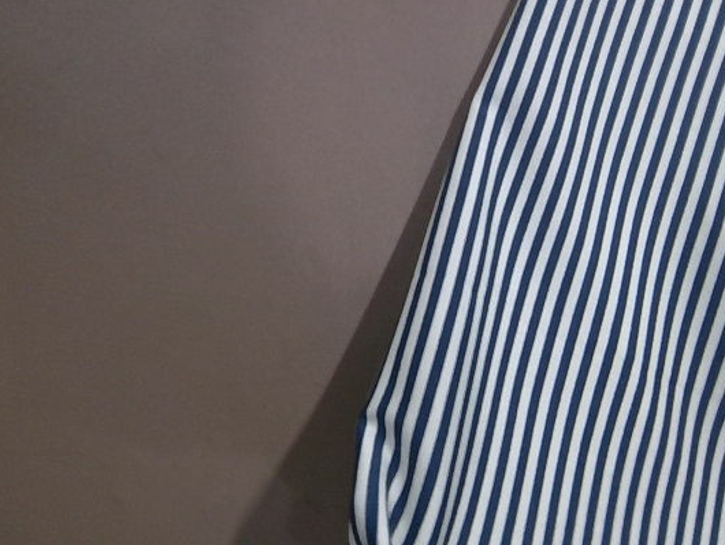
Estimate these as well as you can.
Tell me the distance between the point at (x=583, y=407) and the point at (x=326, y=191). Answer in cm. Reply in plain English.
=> The actual distance between the point at (x=583, y=407) and the point at (x=326, y=191) is close to 11.1 centimeters.
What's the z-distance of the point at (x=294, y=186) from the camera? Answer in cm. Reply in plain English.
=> The range from the camera to the point at (x=294, y=186) is 21.2 centimeters.
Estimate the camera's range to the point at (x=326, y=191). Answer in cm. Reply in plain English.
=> From where the picture was taken, the point at (x=326, y=191) is about 21.2 centimeters away.
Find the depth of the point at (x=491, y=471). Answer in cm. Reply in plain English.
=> From where the picture was taken, the point at (x=491, y=471) is about 20.4 centimeters away.
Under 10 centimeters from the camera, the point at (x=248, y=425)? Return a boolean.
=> false
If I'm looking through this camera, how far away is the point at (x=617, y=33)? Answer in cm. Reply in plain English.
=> The z-distance from the camera to the point at (x=617, y=33) is 22.4 centimeters.
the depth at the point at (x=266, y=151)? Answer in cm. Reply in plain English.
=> In this image, the depth of the point at (x=266, y=151) is roughly 21.2 centimeters.
